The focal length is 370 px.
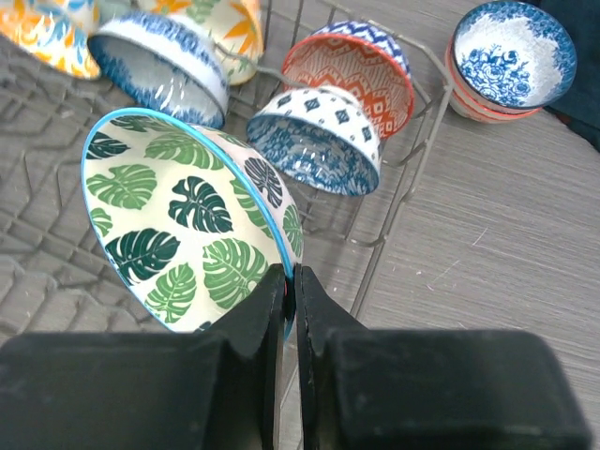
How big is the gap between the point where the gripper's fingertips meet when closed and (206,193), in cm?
7.1

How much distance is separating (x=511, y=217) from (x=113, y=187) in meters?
0.38

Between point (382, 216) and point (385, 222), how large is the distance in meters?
0.02

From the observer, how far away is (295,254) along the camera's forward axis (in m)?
0.14

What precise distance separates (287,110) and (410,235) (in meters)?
0.19

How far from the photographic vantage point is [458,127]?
40.8 centimetres

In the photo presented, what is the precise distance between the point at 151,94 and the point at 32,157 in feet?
0.41

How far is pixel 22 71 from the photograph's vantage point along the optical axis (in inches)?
13.94

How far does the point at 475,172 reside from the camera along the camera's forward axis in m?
0.40

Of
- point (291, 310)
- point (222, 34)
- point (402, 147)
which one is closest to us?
point (291, 310)

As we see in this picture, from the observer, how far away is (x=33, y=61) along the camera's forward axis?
1.176 feet

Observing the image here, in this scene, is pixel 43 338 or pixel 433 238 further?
pixel 433 238

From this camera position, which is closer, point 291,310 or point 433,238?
point 291,310

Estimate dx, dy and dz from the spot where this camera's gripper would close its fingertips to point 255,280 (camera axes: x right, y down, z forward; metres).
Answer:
(-0.019, 0.010, 0.047)

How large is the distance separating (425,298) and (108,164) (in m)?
0.30

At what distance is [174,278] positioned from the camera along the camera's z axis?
198 millimetres

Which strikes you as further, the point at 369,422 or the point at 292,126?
the point at 292,126

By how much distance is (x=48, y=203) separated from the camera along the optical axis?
32.8cm

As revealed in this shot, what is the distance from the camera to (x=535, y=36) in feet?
1.21

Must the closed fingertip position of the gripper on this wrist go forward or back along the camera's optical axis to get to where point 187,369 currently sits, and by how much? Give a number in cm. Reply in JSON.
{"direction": "back", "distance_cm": 11.5}

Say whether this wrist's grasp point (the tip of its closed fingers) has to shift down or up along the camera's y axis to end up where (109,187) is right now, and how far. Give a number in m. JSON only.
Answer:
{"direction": "up", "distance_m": 0.038}

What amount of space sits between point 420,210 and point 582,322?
7.92 inches

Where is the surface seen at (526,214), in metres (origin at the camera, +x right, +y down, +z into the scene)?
(0.250, -0.016, 0.394)

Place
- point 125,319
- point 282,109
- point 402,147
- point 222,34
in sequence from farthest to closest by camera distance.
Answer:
point 402,147, point 222,34, point 125,319, point 282,109

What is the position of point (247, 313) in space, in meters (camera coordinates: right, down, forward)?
(-0.012, 0.021, 0.093)

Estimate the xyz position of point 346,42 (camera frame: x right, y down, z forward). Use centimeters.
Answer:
(4.5, -16.5, 32.3)

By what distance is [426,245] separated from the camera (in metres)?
0.37
